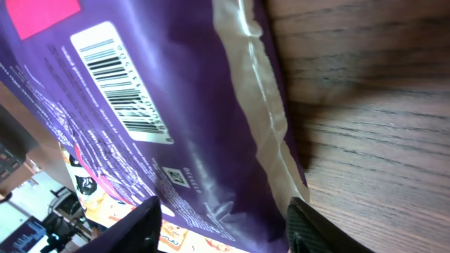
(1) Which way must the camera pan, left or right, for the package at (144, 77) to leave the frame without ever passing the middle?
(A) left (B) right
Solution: (B)
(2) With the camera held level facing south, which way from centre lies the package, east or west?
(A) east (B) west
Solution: (A)
